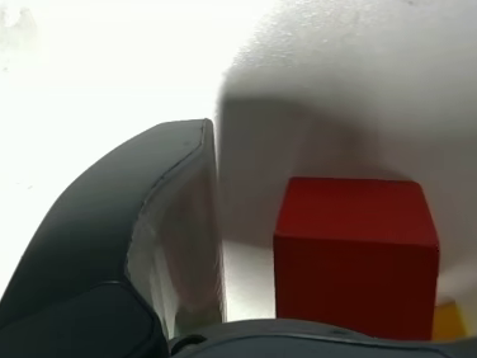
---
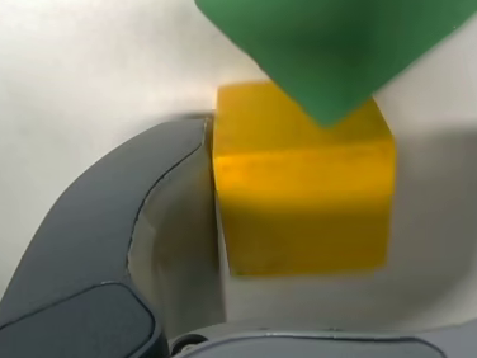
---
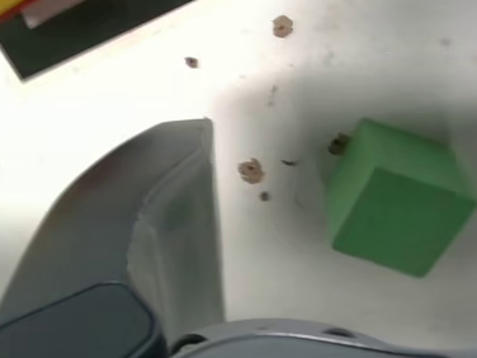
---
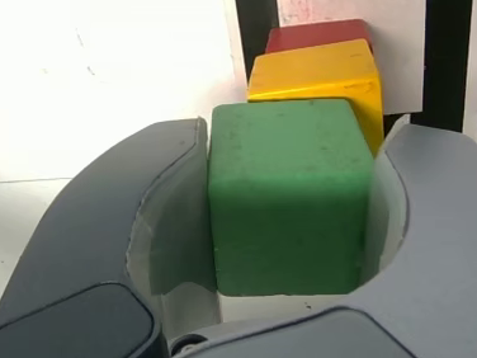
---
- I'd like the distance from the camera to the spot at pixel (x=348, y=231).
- 0.113 m
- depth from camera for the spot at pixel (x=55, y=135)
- 0.263 m
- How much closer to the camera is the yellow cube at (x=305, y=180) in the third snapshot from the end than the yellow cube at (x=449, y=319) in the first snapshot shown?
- 0.057 m
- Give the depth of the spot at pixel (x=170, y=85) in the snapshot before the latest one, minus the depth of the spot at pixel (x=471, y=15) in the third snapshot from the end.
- 0.113 m
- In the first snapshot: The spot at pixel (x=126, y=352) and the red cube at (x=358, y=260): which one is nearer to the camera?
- the spot at pixel (x=126, y=352)
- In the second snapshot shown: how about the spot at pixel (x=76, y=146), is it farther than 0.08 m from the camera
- yes
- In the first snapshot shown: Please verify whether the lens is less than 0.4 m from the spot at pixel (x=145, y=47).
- yes
